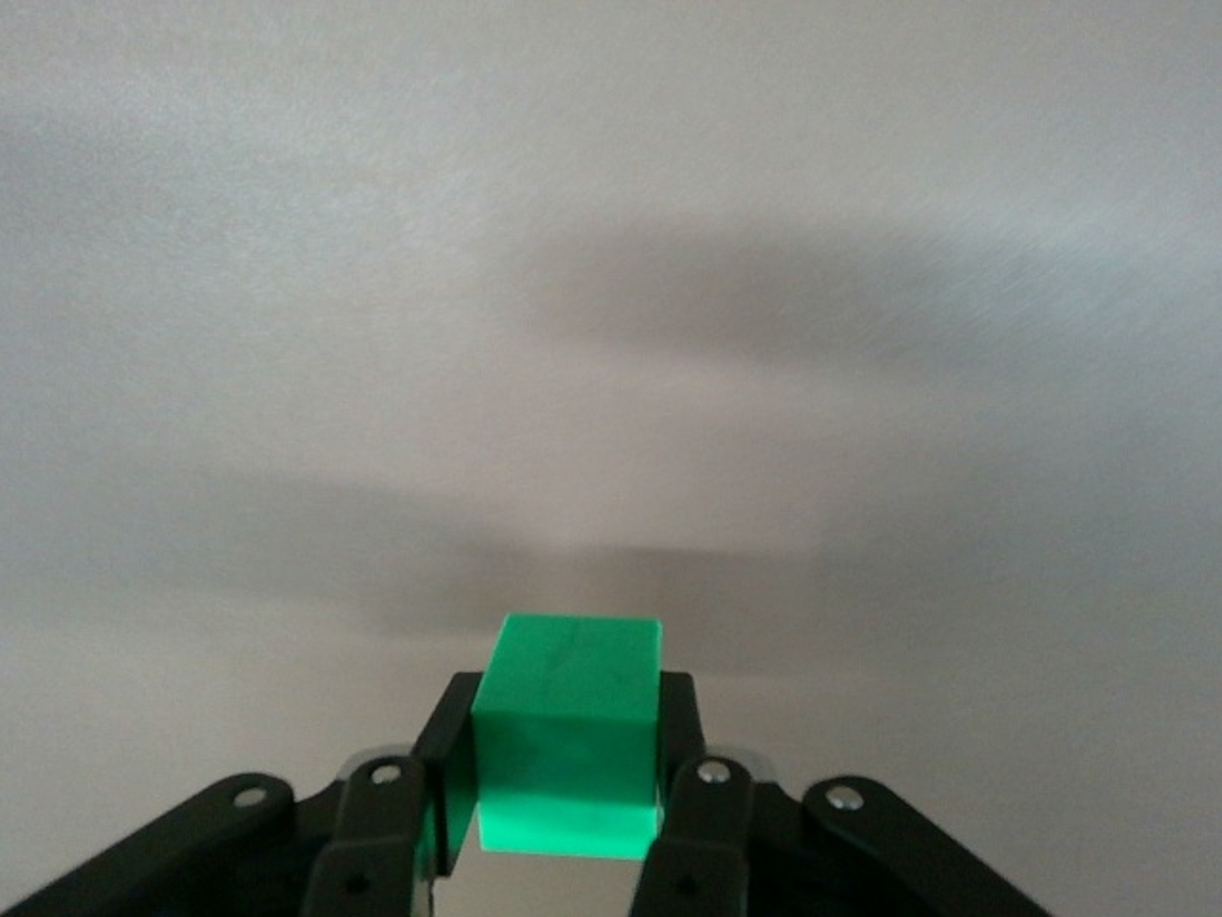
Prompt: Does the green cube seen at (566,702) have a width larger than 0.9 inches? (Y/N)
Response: Y

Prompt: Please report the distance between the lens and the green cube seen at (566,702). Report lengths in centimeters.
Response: It's 13.5 centimeters away.

